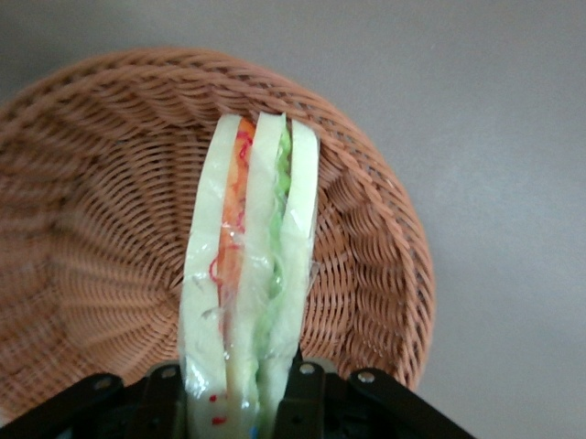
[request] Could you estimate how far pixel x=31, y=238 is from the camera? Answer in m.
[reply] 0.236 meters
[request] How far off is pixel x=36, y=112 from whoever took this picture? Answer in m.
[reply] 0.181 meters
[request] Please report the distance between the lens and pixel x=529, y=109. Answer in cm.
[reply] 22.1 centimeters
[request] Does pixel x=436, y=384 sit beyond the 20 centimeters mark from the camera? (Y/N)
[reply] Y
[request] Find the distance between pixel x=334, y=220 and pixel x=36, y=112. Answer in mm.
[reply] 175 millimeters
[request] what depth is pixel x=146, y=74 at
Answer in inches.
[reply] 6.8 inches
